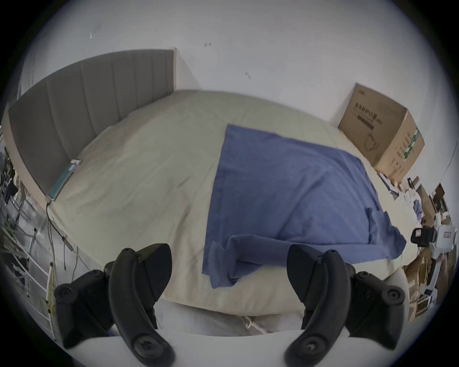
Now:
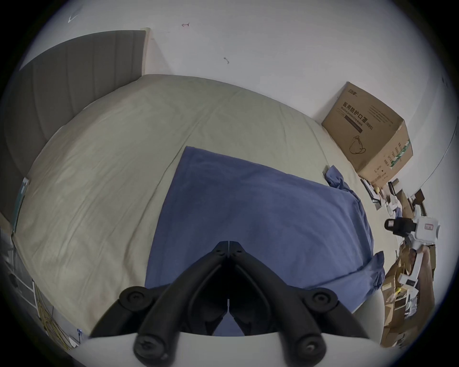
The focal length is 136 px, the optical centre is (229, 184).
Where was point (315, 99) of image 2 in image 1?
[329, 103]
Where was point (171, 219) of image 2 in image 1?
[227, 177]
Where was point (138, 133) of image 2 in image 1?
[191, 130]
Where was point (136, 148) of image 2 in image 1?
[192, 138]
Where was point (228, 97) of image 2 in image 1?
[254, 107]
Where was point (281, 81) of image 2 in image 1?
[297, 91]
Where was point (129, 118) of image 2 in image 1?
[179, 121]
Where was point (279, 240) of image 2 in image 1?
[304, 197]
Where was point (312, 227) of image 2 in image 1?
[329, 194]
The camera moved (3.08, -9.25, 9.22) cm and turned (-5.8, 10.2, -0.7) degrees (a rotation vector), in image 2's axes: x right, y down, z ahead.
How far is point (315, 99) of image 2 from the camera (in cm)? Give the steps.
In image 1: (329, 103)
Lens distortion: too large to triangulate
Depth by eye ~ 80.1 cm
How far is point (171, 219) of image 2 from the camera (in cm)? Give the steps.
In image 1: (227, 177)
Lens distortion: too large to triangulate
Depth by eye ~ 18.1 cm
